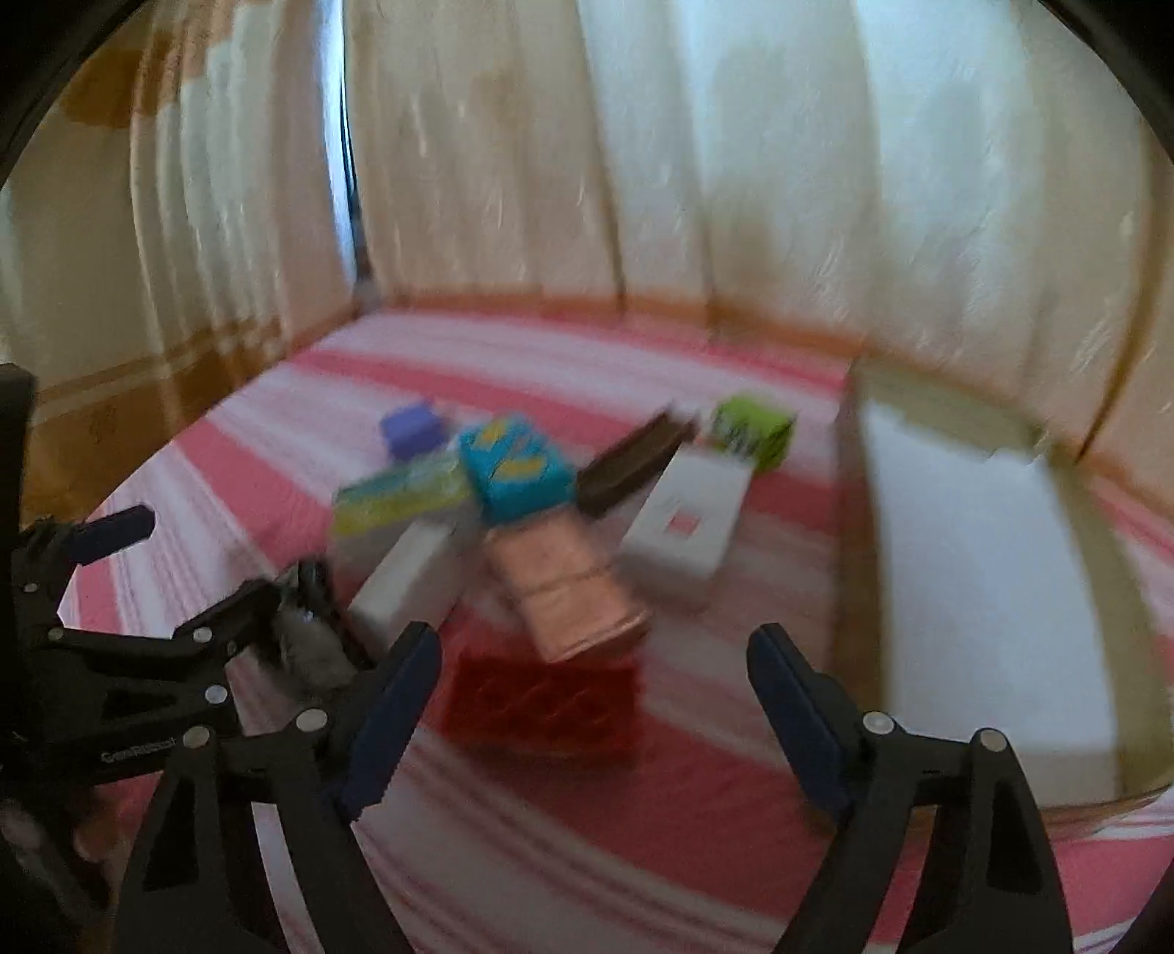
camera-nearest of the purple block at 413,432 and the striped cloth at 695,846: striped cloth
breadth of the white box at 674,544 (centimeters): 4.1
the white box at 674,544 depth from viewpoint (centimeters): 17.9
